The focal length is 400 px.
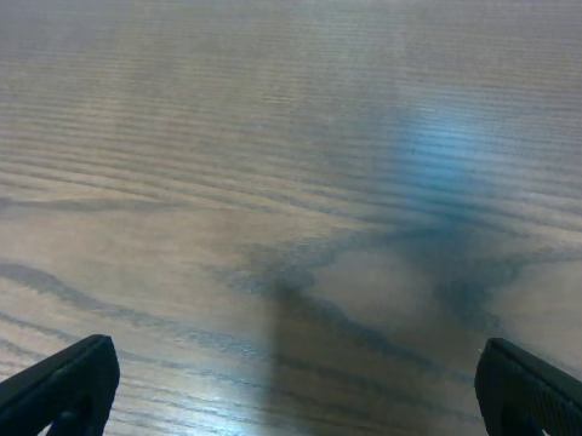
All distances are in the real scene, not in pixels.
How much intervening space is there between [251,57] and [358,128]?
9.5cm

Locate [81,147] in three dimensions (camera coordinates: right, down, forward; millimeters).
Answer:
(-138, -47, 259)

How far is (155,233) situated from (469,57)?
0.22 metres

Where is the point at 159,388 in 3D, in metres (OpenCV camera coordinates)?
(-0.065, 0.084, 0.194)

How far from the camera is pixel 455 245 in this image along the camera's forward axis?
204mm

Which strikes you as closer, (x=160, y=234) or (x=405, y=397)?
(x=405, y=397)

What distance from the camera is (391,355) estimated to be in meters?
0.19

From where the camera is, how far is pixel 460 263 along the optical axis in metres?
0.20

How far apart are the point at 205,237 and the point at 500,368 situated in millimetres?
168

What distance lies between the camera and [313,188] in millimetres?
227

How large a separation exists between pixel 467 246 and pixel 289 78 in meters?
0.15

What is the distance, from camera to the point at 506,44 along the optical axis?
25.1cm

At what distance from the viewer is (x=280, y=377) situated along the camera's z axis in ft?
0.62

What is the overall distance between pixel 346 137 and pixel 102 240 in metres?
0.16

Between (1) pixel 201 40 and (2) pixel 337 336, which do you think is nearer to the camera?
(2) pixel 337 336

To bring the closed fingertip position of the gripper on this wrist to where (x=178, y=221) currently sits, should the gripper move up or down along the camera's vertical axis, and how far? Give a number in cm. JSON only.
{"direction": "up", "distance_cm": 3.2}

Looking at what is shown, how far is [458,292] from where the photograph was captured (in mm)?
195

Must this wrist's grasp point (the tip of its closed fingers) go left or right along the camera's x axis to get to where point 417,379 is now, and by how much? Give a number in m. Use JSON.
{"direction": "right", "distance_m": 0.059}

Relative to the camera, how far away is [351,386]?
0.603 ft

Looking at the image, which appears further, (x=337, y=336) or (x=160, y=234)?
(x=160, y=234)

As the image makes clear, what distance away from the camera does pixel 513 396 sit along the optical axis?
0.08m

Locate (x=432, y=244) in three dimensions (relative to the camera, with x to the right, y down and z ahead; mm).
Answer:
(74, 14, 206)

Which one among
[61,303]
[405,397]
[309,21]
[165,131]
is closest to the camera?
[405,397]

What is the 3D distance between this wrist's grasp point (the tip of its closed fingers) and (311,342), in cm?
10.3

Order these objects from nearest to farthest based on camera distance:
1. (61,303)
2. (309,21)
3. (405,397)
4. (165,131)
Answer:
(405,397) → (61,303) → (165,131) → (309,21)

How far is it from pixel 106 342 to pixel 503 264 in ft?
0.60

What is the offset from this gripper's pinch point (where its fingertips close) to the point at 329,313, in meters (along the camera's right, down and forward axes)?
(0.020, 0.014, 0.103)
